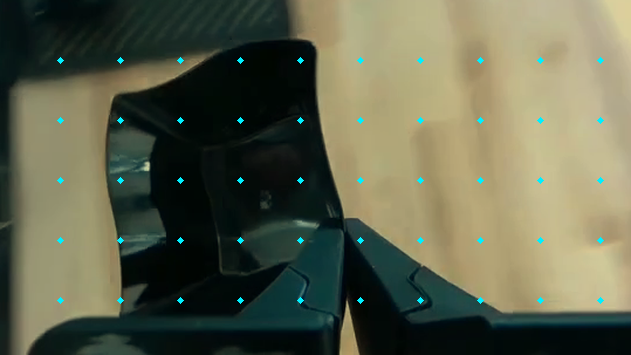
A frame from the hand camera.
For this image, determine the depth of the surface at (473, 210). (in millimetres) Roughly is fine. Roughly 289 mm from the viewpoint.
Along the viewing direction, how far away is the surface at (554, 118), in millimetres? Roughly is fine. Depth: 300 mm.
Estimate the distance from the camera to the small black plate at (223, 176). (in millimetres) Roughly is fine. Somewhere near 144 mm.
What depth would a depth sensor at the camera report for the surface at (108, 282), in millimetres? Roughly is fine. 286 mm.
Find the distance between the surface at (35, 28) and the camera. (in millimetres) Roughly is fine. Estimated at 318 mm.
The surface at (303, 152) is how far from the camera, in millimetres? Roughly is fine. Depth: 133 mm.
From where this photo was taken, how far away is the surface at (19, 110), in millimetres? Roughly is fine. The depth is 310 mm.
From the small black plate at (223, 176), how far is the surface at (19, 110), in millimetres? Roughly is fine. 272 mm
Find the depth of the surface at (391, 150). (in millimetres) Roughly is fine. The camera is 298 mm from the surface at (391, 150).
